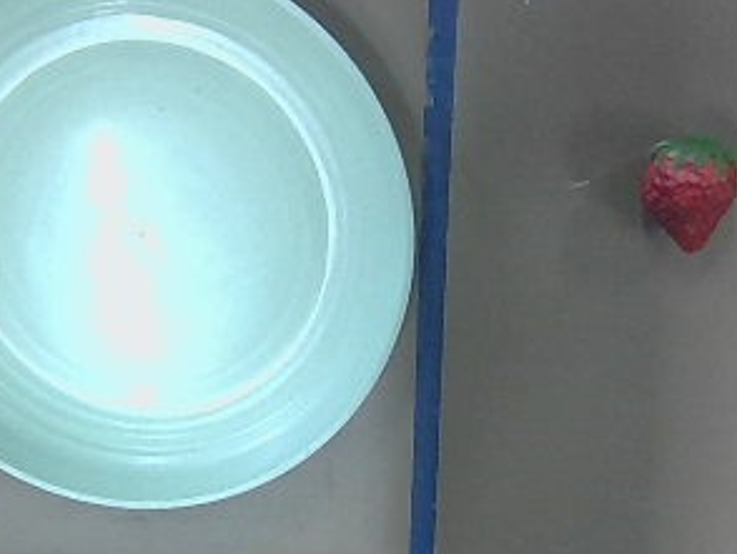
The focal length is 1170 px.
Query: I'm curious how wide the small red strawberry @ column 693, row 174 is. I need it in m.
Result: 0.031m
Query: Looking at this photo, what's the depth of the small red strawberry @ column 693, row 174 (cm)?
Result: 39.4cm
